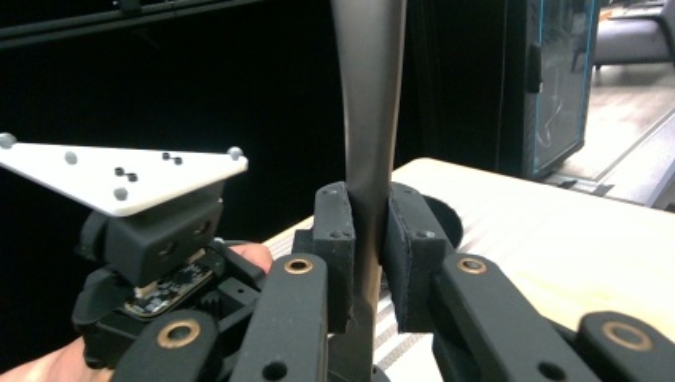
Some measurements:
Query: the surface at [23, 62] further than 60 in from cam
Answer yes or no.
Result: No.
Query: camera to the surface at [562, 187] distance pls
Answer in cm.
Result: 166.6
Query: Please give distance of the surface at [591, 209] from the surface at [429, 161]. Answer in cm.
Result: 29.7
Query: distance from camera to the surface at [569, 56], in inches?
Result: 61.2
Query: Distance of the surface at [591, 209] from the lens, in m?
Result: 0.458
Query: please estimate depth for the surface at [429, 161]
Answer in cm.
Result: 69.8
